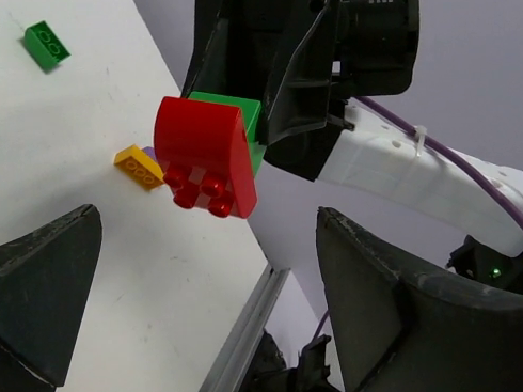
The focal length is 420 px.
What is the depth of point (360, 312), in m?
0.100
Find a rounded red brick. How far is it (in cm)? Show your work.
Location: (206, 156)
Edge pixels: (205, 102), (205, 208)
Size in pixels = 208 - 102 = 106 px
Physical size ≈ 4.1 cm
Depth = focal length · physical size / size in pixels = 420 · 4.1 / 106 = 16.2 cm
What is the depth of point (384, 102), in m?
0.674
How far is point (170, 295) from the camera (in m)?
0.523
